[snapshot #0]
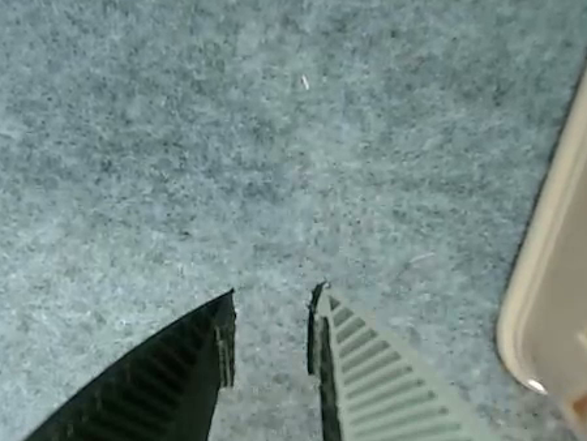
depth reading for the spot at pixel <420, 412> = 9 cm.
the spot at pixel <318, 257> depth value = 14 cm.
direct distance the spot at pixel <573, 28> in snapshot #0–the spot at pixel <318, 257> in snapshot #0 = 7 cm.
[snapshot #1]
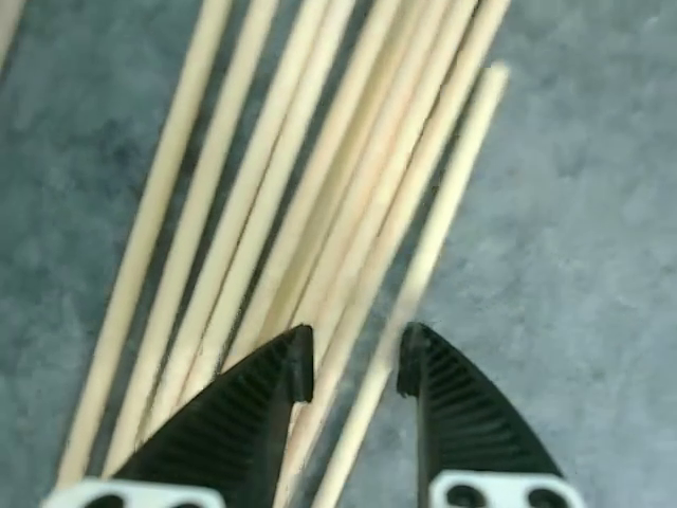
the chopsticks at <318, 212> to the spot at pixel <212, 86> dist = 4 cm.
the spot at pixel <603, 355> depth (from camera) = 14 cm.
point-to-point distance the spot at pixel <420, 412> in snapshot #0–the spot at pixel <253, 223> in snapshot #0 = 6 cm.
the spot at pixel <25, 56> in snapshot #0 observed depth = 12 cm.
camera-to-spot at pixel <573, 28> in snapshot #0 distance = 13 cm.
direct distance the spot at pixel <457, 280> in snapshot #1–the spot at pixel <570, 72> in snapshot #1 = 6 cm.
